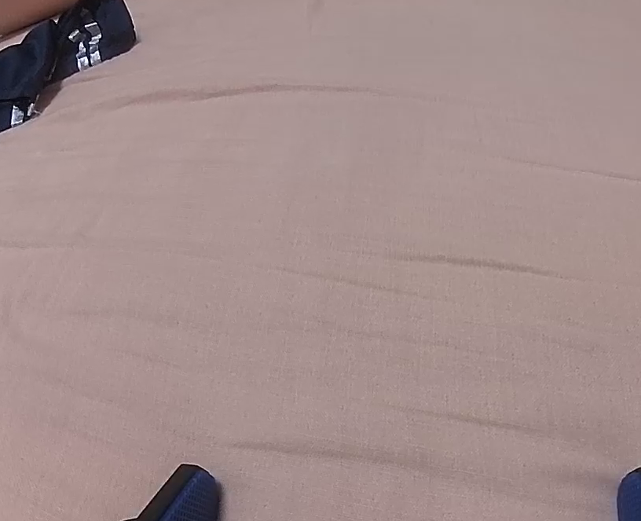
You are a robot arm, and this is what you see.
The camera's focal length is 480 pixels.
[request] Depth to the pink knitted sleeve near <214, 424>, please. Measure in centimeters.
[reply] The camera can't see the pink knitted sleeve from here.
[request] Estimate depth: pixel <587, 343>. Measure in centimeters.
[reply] Estimated at 12.0 centimetres.
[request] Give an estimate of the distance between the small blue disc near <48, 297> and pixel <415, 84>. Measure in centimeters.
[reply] I can't tell, because I don't see any small blue disc.
